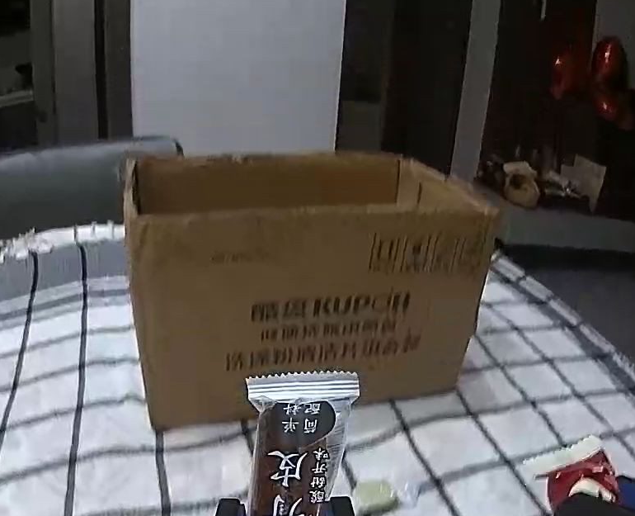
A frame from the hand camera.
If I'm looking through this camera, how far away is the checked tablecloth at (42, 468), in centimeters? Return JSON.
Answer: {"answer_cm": 27.2}
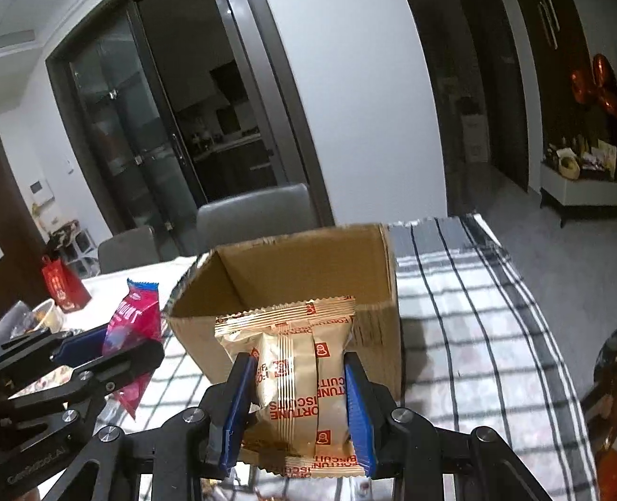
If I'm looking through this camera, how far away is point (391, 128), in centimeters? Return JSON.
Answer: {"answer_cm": 121.5}
